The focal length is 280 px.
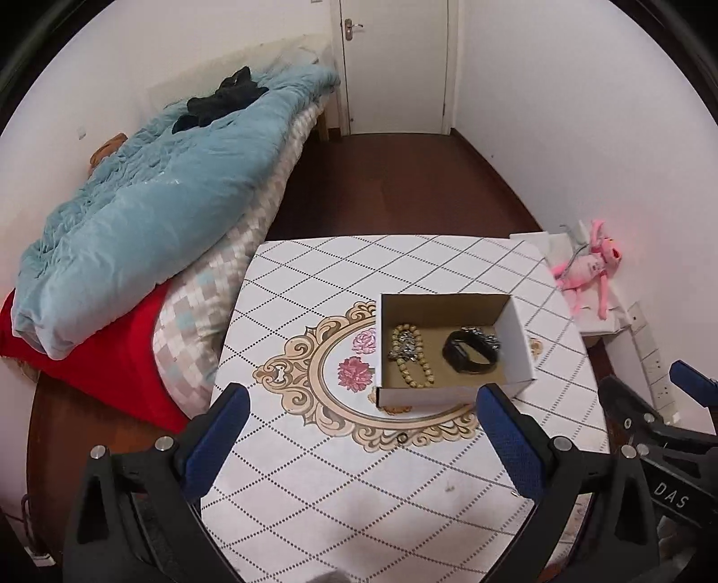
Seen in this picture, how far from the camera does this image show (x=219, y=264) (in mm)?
460

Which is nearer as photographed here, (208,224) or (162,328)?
(162,328)

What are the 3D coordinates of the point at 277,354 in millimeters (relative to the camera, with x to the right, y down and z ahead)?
(-116, 68, 364)

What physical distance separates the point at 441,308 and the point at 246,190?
453 millimetres

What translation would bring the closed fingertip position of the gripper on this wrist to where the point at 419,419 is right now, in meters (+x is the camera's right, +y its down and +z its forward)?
(0.070, 0.102, 0.174)

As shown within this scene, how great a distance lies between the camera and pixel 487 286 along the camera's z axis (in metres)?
0.419

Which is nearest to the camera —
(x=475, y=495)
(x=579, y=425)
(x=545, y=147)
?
(x=475, y=495)

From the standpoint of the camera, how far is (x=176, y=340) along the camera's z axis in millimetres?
354

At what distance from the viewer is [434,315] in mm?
358

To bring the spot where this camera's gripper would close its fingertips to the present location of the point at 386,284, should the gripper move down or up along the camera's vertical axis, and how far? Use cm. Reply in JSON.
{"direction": "up", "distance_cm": 6.6}

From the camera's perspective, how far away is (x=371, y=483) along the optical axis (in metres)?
0.262

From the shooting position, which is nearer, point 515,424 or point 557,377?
point 515,424

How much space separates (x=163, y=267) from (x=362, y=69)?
2.070 meters

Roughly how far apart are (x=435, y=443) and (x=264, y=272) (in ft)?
1.238

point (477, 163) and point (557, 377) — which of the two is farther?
point (477, 163)

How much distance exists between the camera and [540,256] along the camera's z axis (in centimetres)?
45.8

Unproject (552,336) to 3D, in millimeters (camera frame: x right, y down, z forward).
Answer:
(300, 49, 356)

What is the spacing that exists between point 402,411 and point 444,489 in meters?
0.110

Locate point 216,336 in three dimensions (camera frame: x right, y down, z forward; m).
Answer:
(-0.243, 0.052, 0.416)

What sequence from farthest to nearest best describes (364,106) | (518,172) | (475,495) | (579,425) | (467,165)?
(364,106) > (467,165) > (518,172) > (579,425) > (475,495)

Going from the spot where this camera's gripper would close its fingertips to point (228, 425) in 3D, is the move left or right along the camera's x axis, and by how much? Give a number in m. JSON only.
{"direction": "left", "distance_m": 0.049}

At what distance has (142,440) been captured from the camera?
596 millimetres

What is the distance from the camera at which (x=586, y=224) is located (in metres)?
0.742

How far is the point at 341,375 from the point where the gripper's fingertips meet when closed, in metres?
0.222

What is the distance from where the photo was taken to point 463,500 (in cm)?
24.0

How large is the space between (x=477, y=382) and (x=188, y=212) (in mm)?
524

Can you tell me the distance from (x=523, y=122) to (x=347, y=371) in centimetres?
144.5
